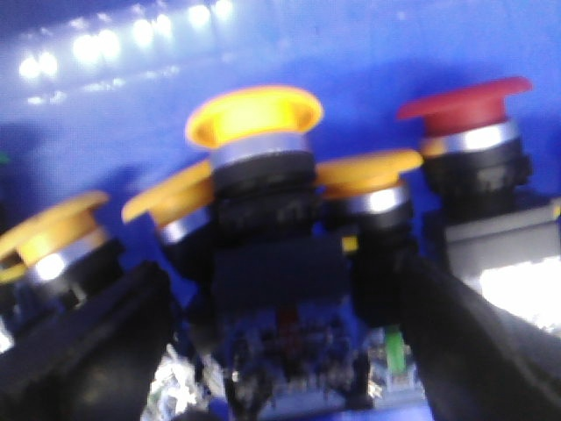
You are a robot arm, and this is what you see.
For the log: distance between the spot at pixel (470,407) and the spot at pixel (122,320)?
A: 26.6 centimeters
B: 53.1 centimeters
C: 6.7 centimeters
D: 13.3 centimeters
C
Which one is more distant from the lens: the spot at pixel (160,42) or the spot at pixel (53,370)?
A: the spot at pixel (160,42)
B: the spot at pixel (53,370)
A
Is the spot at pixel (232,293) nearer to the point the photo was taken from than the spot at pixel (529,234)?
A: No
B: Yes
B
